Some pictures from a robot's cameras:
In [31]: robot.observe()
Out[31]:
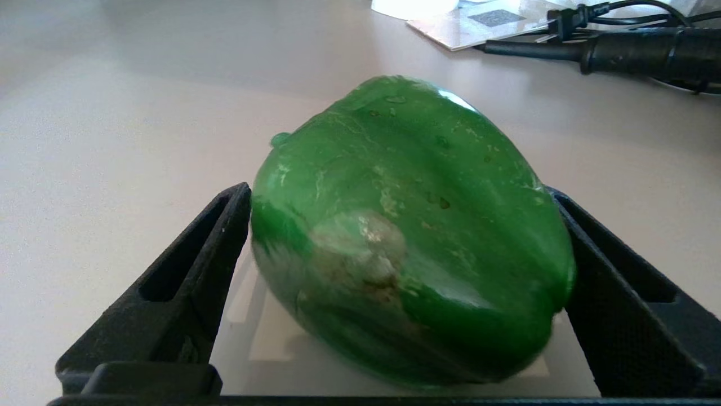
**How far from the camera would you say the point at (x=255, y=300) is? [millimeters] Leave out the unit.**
148

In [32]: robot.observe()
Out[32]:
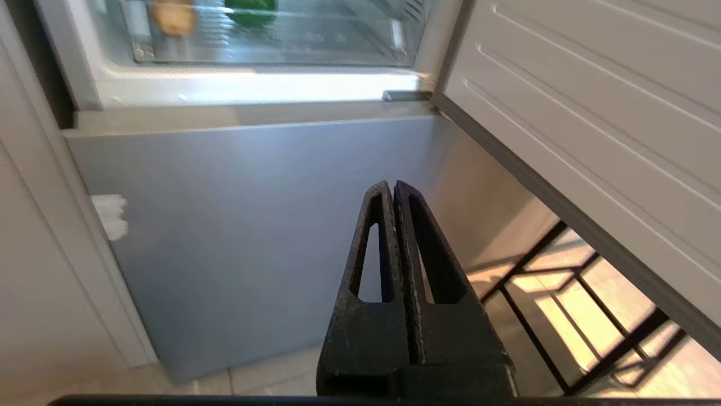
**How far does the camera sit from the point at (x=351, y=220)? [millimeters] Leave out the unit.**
795

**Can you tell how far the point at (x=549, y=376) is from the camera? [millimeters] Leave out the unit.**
1170

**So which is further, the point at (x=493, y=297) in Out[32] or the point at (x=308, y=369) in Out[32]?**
point at (x=493, y=297) in Out[32]

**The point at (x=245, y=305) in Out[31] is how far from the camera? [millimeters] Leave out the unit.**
146

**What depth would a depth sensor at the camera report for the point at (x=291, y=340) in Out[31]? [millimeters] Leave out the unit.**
137

